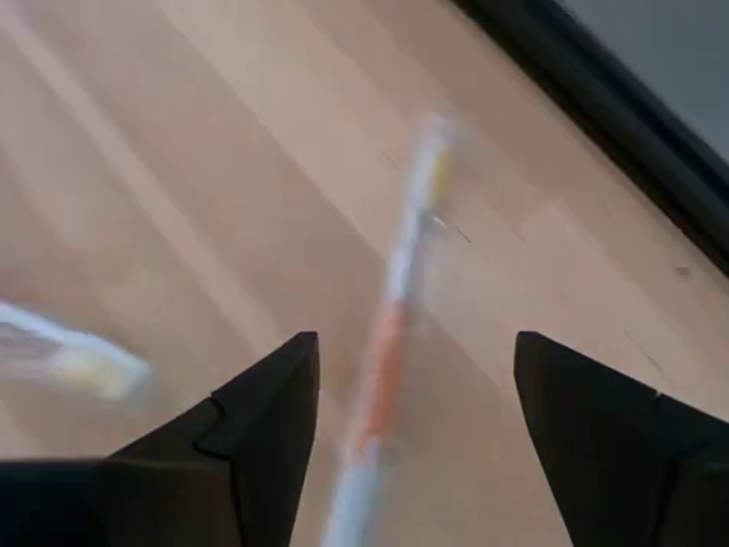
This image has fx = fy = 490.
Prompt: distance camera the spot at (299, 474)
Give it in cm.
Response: approximately 8.8 centimeters

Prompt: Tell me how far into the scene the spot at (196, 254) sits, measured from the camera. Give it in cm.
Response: approximately 19.6 centimeters

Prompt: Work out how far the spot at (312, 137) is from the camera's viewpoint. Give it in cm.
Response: approximately 20.5 centimeters

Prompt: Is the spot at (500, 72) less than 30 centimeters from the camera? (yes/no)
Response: yes

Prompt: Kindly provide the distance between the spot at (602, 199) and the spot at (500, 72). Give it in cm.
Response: approximately 6.9 centimeters

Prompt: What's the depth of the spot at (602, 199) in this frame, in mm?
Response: approximately 198 millimeters

